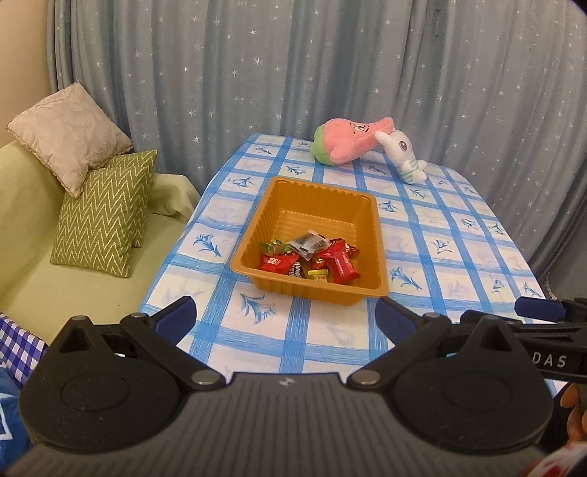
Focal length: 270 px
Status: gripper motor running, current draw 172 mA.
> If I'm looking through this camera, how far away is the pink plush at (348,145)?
About 27.2 inches from the camera.
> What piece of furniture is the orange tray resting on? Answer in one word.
Table
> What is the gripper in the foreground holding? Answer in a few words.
Nothing, it looks empty.
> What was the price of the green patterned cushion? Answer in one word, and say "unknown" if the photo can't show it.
Unknown
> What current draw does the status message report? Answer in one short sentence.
The reported current draw is 172 mA.
